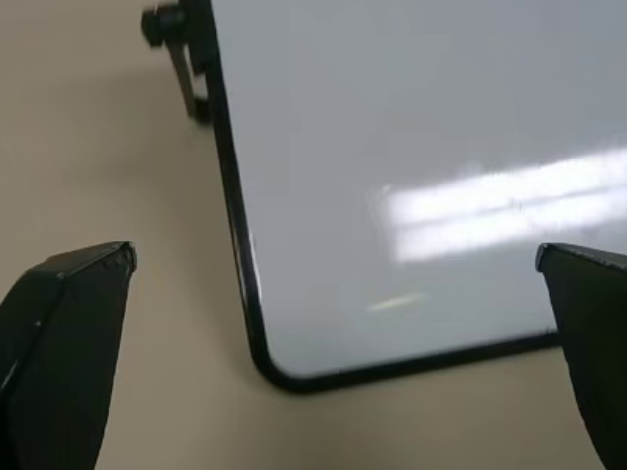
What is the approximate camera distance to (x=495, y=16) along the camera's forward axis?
19.6cm

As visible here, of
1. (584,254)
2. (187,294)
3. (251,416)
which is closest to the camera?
(584,254)

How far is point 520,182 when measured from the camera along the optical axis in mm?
185

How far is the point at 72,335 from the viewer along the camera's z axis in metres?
0.075

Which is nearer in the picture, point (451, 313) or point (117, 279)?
point (117, 279)

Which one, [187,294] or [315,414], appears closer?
[315,414]

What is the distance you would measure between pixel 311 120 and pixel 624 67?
101mm

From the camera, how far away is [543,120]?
0.622 ft

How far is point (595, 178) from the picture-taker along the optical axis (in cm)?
18.7

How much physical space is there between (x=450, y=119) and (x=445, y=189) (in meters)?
0.022

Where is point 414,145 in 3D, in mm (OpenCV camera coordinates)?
(30, -27, 186)

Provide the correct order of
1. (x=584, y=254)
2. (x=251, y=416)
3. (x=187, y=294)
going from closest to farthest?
(x=584, y=254) → (x=251, y=416) → (x=187, y=294)

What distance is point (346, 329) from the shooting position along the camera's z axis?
17.3cm

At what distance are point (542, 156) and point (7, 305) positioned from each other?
16.0 centimetres

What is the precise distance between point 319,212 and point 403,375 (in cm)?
5.1

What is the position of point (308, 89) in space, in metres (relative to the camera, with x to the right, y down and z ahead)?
(-0.002, -0.045, 0.187)

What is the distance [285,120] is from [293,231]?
0.112ft

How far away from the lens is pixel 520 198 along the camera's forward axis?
0.603 ft

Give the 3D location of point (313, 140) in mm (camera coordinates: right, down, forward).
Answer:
(0, -28, 184)

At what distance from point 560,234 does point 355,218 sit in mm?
60

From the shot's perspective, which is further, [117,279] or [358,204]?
[358,204]

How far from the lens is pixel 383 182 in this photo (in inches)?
7.19

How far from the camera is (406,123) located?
0.613ft
